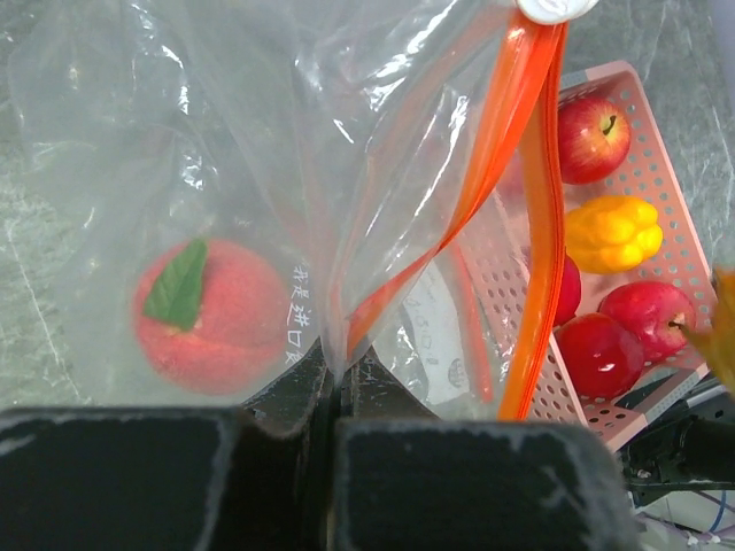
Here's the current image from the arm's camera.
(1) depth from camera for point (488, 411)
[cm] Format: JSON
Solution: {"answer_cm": 40.7}
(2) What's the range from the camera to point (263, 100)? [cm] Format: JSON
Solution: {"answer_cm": 35.7}
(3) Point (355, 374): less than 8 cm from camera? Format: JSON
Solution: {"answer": false}
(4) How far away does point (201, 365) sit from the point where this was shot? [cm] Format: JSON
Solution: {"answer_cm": 32.3}
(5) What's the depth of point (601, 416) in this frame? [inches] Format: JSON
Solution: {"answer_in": 15.2}
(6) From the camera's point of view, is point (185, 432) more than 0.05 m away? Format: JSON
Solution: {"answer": false}
